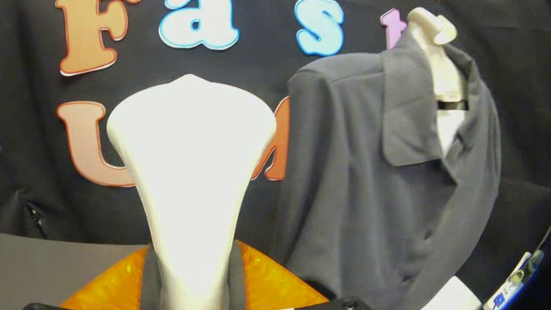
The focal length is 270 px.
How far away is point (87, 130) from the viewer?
695 millimetres

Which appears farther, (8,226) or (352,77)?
(8,226)

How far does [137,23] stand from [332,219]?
811 mm

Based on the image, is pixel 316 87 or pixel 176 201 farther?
pixel 316 87

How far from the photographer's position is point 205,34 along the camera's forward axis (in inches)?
28.88

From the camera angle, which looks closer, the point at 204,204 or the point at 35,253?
the point at 204,204

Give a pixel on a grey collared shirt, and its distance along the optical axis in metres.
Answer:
(381, 192), 0.283 metres

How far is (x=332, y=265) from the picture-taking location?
0.25 metres

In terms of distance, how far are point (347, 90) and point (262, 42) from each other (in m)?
0.65

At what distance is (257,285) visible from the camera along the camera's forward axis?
10.0 centimetres

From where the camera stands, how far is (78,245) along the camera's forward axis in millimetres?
398

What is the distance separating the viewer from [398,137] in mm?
275

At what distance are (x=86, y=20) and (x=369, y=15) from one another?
1.06 meters

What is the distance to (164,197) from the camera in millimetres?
119

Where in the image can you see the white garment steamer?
(190,176)

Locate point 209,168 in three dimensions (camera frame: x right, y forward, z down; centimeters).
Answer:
(-3.2, 12.7, 0.8)

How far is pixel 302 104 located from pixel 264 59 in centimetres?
62.3

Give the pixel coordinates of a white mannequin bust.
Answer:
(434, 50)

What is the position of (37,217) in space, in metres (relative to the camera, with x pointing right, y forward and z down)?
(-0.890, 0.710, 0.315)

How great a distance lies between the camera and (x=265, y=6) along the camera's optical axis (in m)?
0.77
